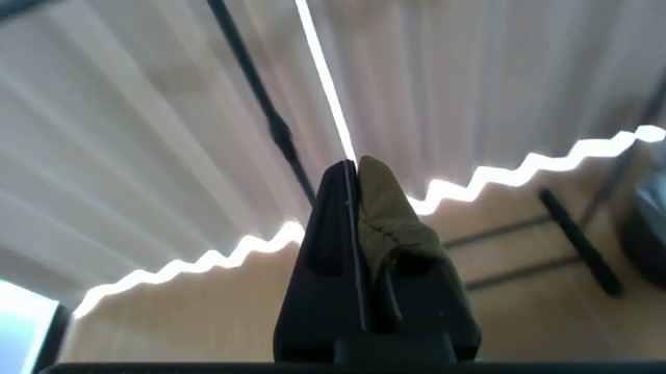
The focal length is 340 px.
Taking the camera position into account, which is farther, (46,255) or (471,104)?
(46,255)

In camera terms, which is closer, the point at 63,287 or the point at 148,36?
the point at 148,36

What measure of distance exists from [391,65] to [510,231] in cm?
72.8

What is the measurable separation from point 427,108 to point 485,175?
0.46 m

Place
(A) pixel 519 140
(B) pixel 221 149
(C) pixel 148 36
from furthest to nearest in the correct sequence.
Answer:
(A) pixel 519 140 → (B) pixel 221 149 → (C) pixel 148 36

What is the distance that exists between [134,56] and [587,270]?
134.4cm

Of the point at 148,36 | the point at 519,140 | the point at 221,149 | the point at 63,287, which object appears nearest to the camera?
the point at 148,36

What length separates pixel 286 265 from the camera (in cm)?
131.5

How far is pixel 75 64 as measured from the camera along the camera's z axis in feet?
2.42

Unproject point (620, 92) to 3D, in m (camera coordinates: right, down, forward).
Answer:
(0.907, -0.274, 1.039)

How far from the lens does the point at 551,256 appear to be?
3.508 feet

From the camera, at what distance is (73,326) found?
1.41 metres

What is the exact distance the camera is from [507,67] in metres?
0.91

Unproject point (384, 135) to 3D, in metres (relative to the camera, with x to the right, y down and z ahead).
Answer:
(0.171, -0.141, 1.027)

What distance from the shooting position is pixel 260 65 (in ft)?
2.62

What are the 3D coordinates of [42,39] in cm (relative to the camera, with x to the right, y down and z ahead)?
(-57.7, -28.7, 69.1)

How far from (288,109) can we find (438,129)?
0.46m

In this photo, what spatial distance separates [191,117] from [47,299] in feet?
3.79

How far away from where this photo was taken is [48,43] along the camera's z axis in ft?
2.29

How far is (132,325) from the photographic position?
1.34 metres

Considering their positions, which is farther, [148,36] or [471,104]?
[471,104]

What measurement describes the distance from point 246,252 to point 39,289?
82.4 centimetres

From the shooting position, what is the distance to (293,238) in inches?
53.47
